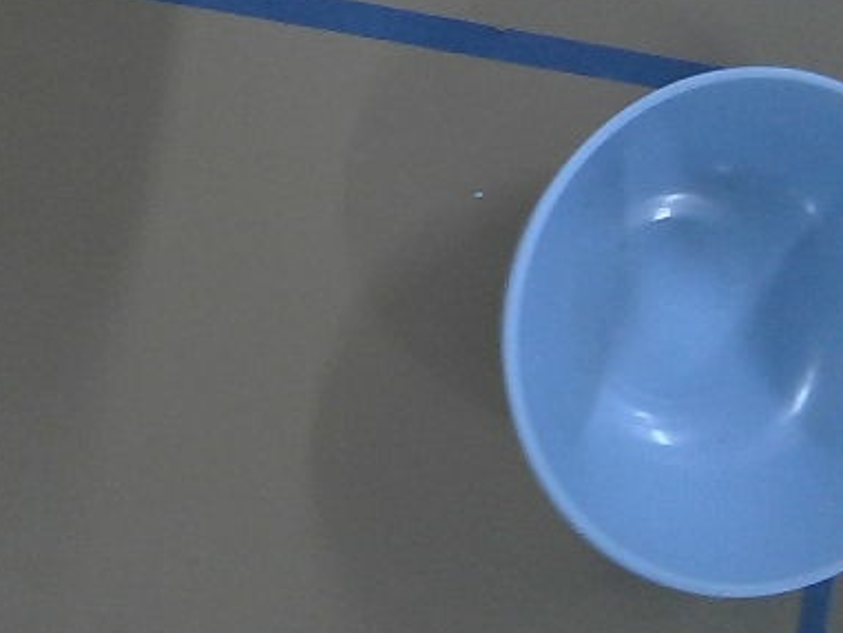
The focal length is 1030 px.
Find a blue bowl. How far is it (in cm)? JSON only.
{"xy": [748, 297], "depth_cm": 31.8}
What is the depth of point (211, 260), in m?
0.30
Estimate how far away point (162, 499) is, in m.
0.29
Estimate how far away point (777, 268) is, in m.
0.32
